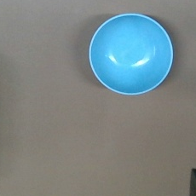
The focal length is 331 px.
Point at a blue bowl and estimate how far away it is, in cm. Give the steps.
Pixel: (131, 54)
Endpoints: (88, 54), (174, 54)
Apparent span = 174 - 88 = 86 px
Actual span: about 14.2 cm
Distance from the camera = focal length * actual span / apparent span = 331 * 14.2 / 86 = 54.7 cm
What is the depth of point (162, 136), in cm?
62.5
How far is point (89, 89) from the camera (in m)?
0.611
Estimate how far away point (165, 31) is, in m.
0.543
